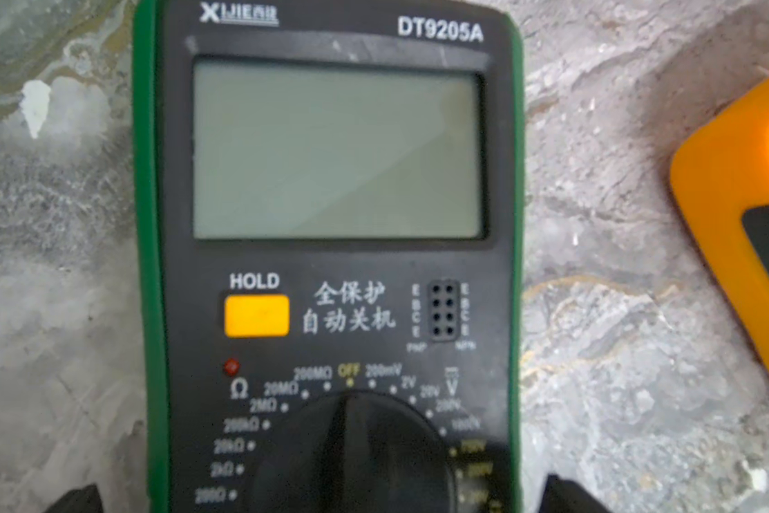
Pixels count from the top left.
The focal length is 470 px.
**Question:** if the hand moves 13 mm straight ahead, does it still fall short of the meter seen at x=330, y=104
**Answer:** yes

**Question:** in gripper frame, up/down to the meter seen at x=330, y=104? Tell me briefly.
**Answer:** About 69 mm up.

